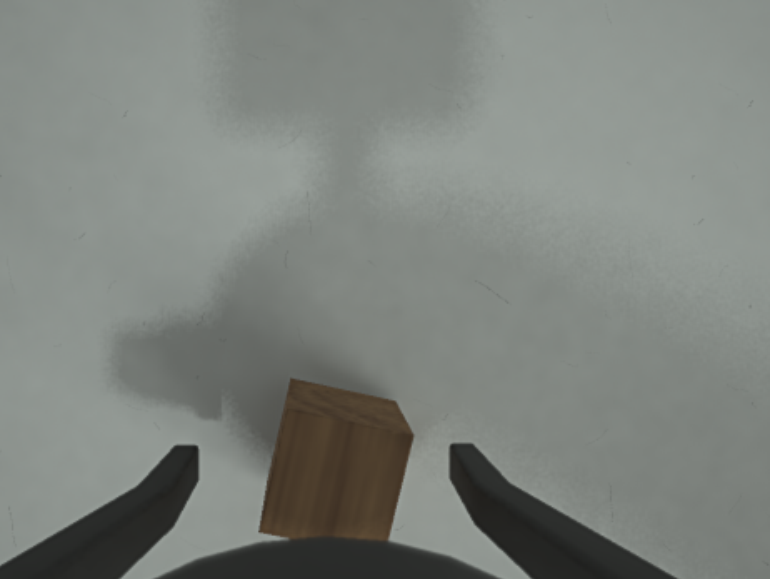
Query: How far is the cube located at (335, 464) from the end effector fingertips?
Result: 0.3 inches
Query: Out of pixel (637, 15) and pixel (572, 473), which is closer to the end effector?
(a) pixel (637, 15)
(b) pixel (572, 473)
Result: (b)
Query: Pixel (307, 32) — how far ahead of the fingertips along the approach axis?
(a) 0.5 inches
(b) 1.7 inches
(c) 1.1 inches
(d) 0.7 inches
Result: (b)
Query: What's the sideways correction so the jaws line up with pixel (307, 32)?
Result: 0.2 inches left
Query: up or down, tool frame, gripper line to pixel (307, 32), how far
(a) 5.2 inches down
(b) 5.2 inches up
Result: (b)
